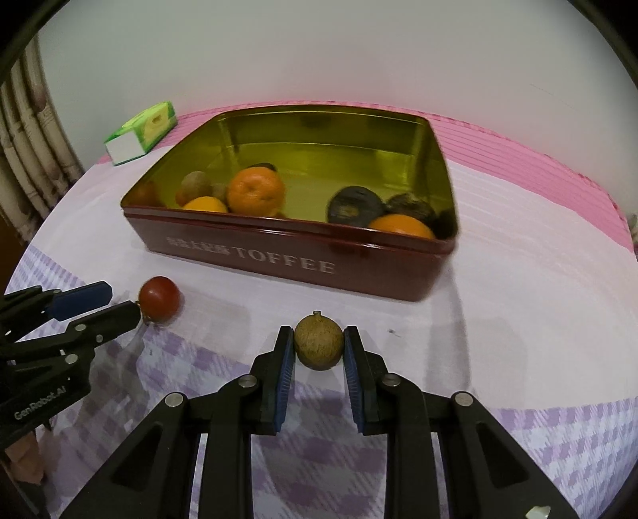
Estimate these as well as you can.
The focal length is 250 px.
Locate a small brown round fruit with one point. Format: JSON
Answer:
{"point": [319, 340]}
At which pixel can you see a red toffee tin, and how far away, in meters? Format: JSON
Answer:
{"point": [302, 264], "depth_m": 0.133}
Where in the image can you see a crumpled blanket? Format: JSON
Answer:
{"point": null}
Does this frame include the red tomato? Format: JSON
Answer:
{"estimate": true}
